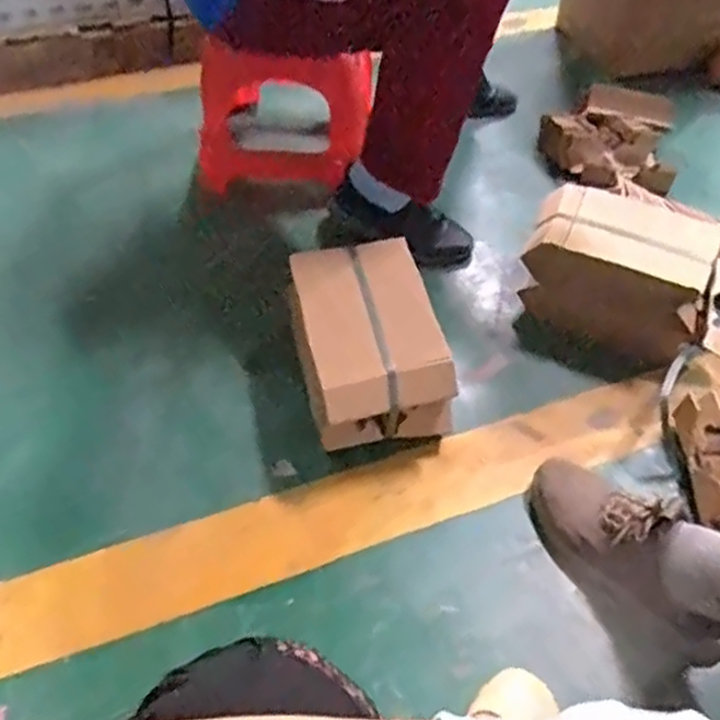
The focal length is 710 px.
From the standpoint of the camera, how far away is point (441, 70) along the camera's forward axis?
0.984 meters

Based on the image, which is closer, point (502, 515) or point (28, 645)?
point (28, 645)

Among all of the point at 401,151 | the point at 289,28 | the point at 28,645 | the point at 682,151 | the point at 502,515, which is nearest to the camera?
the point at 28,645

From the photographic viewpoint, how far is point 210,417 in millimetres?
924

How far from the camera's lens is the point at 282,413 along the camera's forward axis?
92.0 cm

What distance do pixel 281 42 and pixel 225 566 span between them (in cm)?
89.7

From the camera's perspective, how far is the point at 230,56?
1.216m

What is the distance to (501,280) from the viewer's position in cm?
112.9

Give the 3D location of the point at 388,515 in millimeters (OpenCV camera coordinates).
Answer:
(34, 184, 844)

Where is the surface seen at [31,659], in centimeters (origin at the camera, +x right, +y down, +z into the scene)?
(-33.3, 30.3, 73.2)

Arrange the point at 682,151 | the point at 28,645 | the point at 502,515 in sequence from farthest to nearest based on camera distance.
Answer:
the point at 682,151
the point at 502,515
the point at 28,645

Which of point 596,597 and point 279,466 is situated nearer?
point 596,597

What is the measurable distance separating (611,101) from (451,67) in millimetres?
571

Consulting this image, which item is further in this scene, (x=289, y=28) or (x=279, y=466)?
(x=289, y=28)

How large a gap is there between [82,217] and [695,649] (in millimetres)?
1296

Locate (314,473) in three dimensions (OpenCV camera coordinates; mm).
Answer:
(-56, 140, 887)

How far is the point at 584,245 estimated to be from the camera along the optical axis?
968 mm

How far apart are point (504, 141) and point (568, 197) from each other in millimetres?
429

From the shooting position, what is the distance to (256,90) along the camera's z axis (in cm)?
130.6

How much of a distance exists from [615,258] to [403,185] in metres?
0.336

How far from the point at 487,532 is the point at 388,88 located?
2.019ft

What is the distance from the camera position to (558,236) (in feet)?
3.203

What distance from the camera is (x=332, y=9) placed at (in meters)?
1.208
